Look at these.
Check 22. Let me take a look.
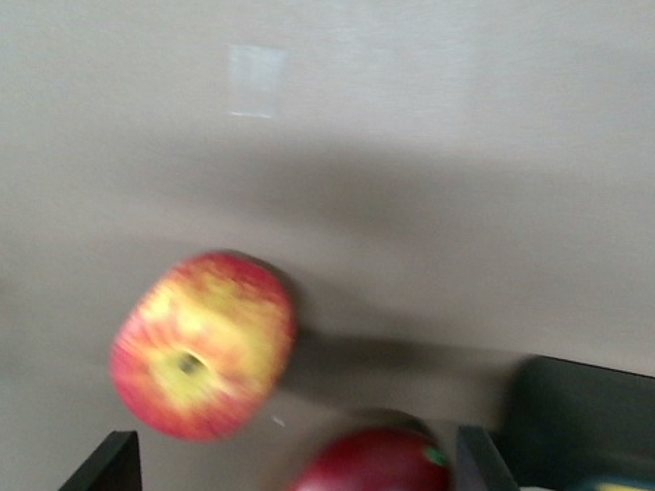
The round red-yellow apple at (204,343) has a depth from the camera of 7.9 in.
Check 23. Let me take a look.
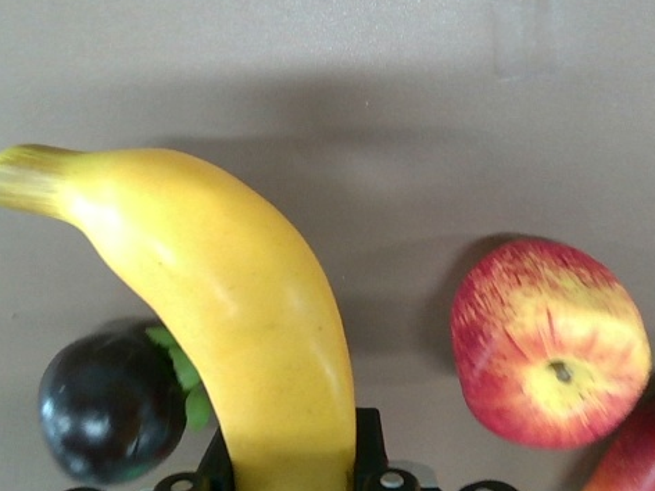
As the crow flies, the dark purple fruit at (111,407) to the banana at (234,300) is 4.8 in.
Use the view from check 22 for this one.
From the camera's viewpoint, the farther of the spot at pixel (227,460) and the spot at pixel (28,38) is the spot at pixel (227,460).
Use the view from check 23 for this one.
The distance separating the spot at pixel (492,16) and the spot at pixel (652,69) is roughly 2.6 in.
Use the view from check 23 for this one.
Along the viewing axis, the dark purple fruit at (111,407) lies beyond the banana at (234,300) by 3.7 in.
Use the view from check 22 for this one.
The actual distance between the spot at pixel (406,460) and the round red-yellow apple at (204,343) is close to 4.1 in.
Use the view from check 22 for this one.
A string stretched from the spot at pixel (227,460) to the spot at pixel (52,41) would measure 8.8 in.
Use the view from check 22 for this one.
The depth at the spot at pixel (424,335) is 10.2 in.
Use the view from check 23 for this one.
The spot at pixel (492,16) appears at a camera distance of 7.8 in.
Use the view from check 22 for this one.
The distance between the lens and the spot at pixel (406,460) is 9.2 in.
